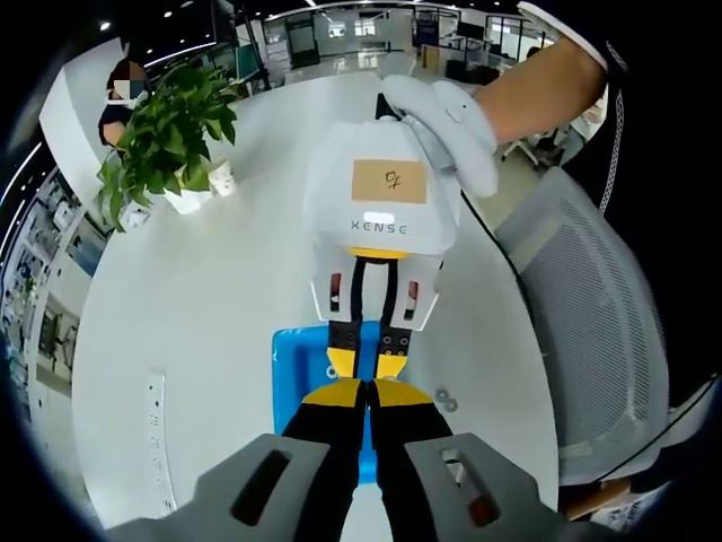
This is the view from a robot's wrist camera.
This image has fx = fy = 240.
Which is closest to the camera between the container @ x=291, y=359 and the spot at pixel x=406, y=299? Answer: the spot at pixel x=406, y=299
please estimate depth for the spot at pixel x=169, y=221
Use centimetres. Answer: 46.1 cm
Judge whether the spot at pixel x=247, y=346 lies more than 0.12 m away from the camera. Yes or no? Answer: yes
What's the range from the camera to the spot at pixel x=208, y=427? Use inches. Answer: 8.7 in
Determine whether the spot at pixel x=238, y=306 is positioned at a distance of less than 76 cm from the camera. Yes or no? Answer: yes
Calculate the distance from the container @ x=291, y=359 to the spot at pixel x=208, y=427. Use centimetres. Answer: 17.3 cm
